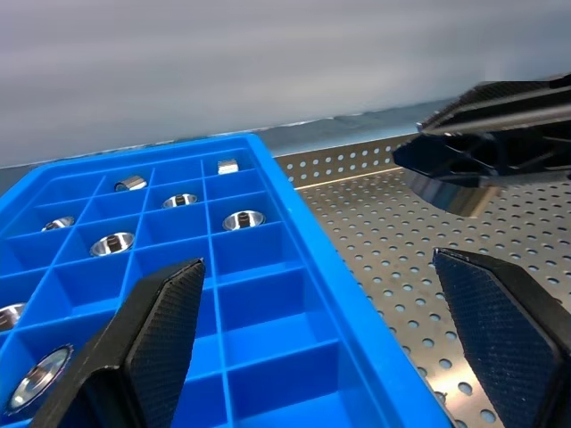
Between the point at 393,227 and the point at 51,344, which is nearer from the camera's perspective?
the point at 51,344

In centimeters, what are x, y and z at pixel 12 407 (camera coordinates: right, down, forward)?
(-12.0, 8.4, 15.2)

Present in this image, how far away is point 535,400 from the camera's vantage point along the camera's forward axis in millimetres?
63

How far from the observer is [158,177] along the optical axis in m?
0.353

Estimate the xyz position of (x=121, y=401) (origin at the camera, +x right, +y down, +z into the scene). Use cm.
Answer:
(-2.9, 3.2, 6.0)

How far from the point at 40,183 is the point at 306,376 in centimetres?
31.4

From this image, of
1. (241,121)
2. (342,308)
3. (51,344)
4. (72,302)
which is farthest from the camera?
(241,121)

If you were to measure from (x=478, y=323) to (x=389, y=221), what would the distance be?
0.236 meters

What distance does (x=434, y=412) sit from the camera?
105mm

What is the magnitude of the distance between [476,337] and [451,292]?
15 millimetres

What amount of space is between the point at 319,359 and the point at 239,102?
1.569 feet

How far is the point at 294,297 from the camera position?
0.207m

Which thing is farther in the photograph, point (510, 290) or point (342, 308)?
point (342, 308)

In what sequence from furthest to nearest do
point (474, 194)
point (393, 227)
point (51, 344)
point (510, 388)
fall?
point (393, 227)
point (51, 344)
point (474, 194)
point (510, 388)

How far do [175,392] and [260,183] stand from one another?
23.8 centimetres

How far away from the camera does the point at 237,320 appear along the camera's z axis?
0.666 ft

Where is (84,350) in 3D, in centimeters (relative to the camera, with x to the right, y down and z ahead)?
(-3.6, 2.4, 6.2)

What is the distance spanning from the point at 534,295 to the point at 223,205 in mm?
233

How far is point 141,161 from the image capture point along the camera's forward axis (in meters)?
0.364

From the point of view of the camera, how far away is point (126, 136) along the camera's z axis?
1.760 feet

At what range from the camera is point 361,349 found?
129mm

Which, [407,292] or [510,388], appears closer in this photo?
[510,388]

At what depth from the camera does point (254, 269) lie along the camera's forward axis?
0.250 meters
